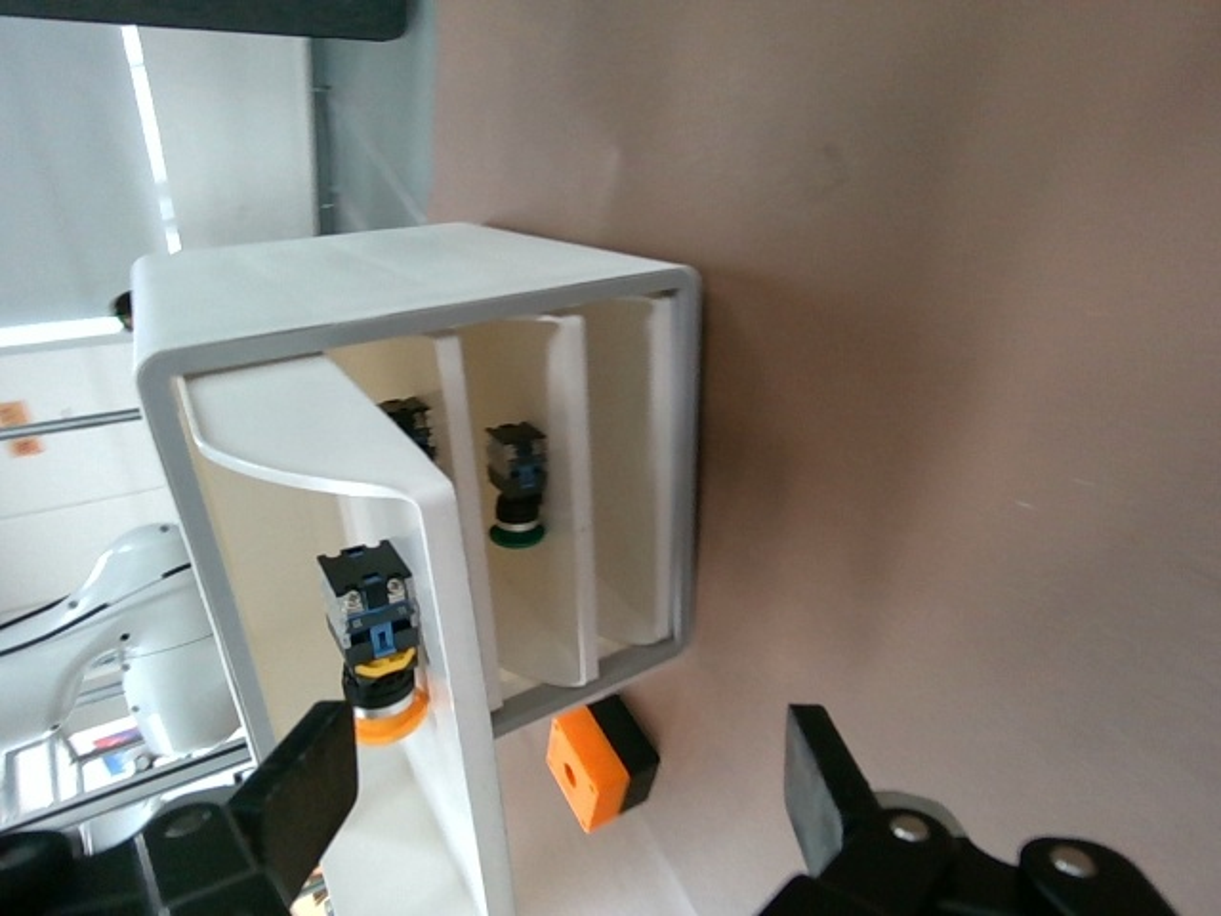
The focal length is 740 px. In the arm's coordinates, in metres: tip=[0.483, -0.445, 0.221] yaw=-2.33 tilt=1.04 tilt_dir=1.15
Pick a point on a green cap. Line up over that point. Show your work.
Green cap: at (514, 483)
Going straight down, the gripper lands at: (1097, 502)
Gap right in the picture ~ -0.289 m
Gap up in the picture ~ -0.066 m (measured parallel to the ground, though from here the point appears above the landing spot)
Picture right, in the arm's axes = (cos(yaw), sin(yaw)) = (cos(-2.33), sin(-2.33)) = (-0.688, -0.725)
Picture up, in the arm's axes = (-sin(yaw), cos(yaw)) = (0.725, -0.688)
Move = gap right * picture right + gap up * picture up = -0.289 * (-0.688, -0.725) + (-0.066) * (0.725, -0.688) = (0.151, 0.255) m
Target = tip + move = (0.483, -0.445) + (0.151, 0.255) = (0.634, -0.190) m
Length of the move = sqrt(0.151**2 + 0.255**2) = 0.296 m
Lined up already (within 0.02 m)? 0.296 >= 0.02, so no
